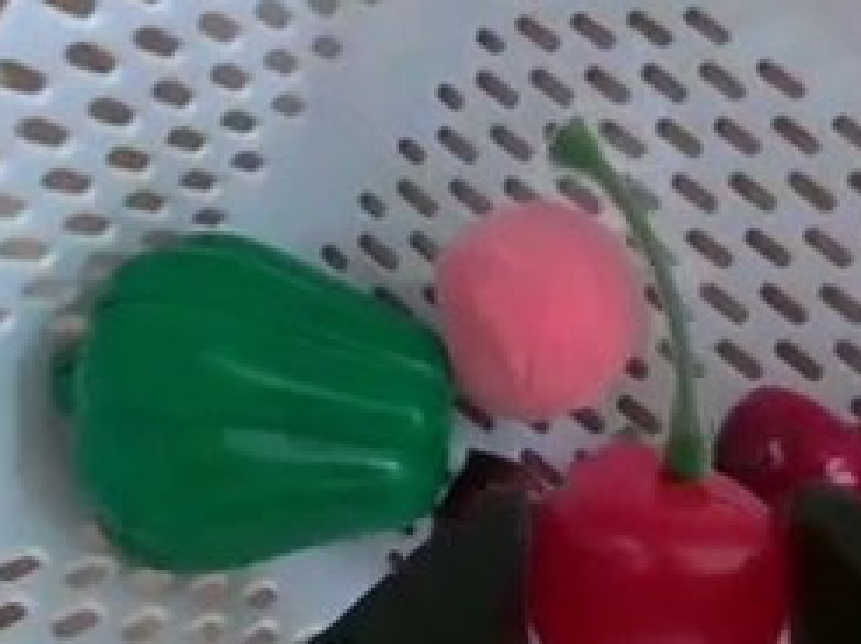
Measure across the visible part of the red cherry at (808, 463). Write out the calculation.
True span ≈ 2.2 cm
Edge pixels: (728, 414), (856, 493)
Span in the image = √((856 - 728)² + (493 - 414)²) = 150 px
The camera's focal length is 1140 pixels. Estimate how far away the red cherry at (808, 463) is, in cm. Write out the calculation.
Depth = focal length × true span / span in the image = 1140 × 2.2 / 150 = 16.7 cm
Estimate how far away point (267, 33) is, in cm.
16.1
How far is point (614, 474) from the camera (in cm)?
10.3
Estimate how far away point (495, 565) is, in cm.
8.6
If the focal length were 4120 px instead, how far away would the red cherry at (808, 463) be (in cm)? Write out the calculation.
Depth = focal length × true span / span in the image = 4120 × 2.2 / 150 = 60.4 cm
